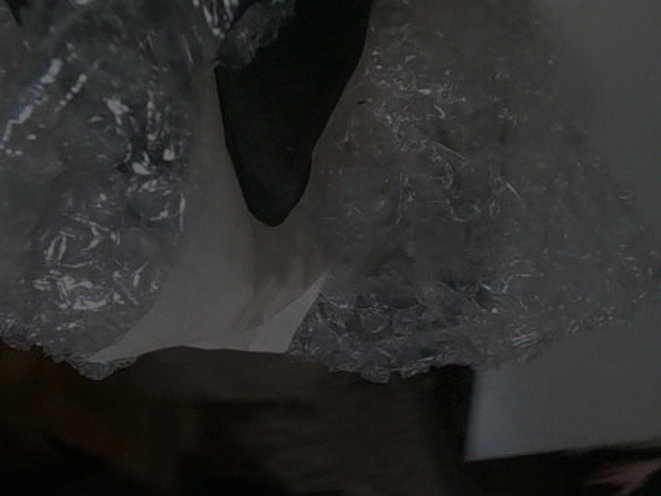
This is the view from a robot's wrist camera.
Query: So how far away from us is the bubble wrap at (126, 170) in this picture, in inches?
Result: 2.5
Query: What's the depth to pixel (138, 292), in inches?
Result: 2.7
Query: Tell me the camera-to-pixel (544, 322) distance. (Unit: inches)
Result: 4.8
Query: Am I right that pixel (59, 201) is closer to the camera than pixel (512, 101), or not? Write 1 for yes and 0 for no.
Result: 1
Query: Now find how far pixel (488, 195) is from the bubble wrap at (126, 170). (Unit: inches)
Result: 3.0
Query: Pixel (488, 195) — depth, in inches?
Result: 4.7
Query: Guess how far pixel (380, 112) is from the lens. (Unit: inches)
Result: 4.4
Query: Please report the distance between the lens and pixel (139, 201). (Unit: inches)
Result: 2.5
